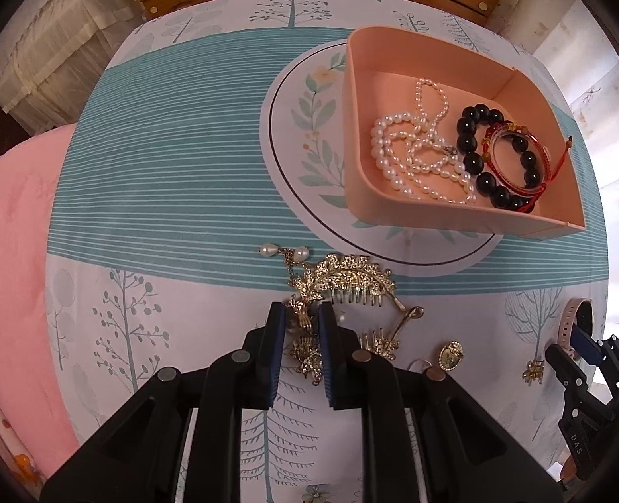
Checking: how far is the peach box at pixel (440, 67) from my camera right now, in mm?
128 mm
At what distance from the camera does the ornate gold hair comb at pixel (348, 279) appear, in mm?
131 mm
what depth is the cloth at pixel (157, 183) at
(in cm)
14.2 cm
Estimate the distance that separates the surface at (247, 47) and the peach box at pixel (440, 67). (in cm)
16.3 cm
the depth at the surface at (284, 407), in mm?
125 mm
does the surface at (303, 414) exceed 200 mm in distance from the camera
no
